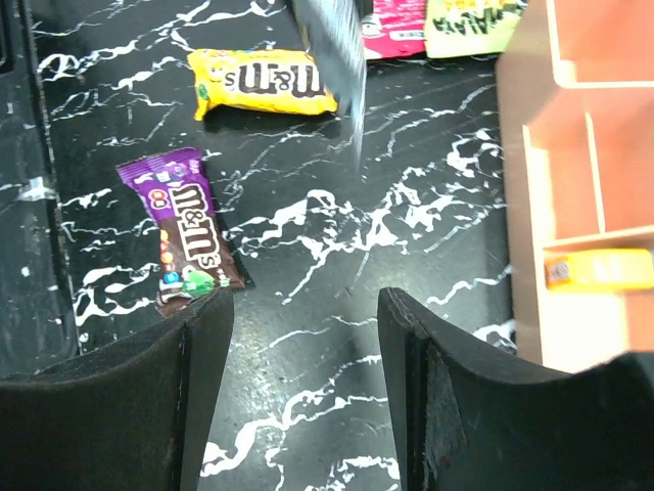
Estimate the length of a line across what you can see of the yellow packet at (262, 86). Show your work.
Real size ~ 4.7 cm
Edges: (260, 50), (264, 109)
Size in the image = sqrt((264 - 260)**2 + (109 - 50)**2) = 59 px
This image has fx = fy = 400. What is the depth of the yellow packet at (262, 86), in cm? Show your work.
Depth = focal length * real size / size in the image = 400 * 4.7 / 59 = 31.9 cm
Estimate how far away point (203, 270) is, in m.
0.277
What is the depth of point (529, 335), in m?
0.254
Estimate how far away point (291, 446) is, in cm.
27.3
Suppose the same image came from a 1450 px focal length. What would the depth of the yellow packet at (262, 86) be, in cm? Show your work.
Depth = focal length * real size / size in the image = 1450 * 4.7 / 59 = 115.5 cm
